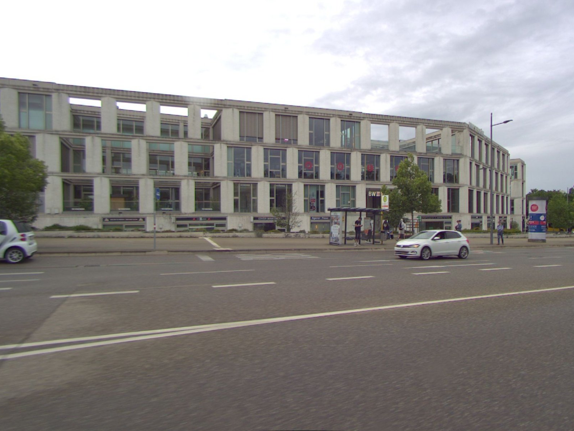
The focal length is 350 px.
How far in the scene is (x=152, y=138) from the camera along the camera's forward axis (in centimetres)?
3855

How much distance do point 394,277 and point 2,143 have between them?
16982 mm

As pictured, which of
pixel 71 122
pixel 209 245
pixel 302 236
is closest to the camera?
pixel 209 245

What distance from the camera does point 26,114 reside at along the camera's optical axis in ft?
118

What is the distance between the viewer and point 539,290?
7343 mm

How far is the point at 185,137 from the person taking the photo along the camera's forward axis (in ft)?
129

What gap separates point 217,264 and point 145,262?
2905 millimetres

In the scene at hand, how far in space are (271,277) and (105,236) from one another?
63.5 ft

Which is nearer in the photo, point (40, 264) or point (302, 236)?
point (40, 264)

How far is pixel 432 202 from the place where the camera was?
24679mm

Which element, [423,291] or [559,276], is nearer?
[423,291]

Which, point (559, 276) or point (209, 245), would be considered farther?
point (209, 245)

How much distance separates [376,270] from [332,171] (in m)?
34.4

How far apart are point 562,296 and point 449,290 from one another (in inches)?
83.2

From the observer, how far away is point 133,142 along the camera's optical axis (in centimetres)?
3797

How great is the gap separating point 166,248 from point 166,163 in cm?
3999

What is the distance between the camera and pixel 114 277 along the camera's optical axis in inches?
384

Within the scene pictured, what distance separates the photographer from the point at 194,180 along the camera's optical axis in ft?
157

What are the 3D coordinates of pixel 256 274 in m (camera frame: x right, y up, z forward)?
(-0.88, -1.63, 10.25)

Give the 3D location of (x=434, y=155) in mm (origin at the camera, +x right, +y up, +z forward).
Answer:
(20488, 8018, 48020)

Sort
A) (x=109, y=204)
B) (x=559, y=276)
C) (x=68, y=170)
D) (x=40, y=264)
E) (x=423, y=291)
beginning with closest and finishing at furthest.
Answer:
1. (x=423, y=291)
2. (x=559, y=276)
3. (x=40, y=264)
4. (x=68, y=170)
5. (x=109, y=204)

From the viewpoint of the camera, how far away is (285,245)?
68.3 ft

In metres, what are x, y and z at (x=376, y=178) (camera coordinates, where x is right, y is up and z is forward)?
(11.91, 4.70, 46.16)
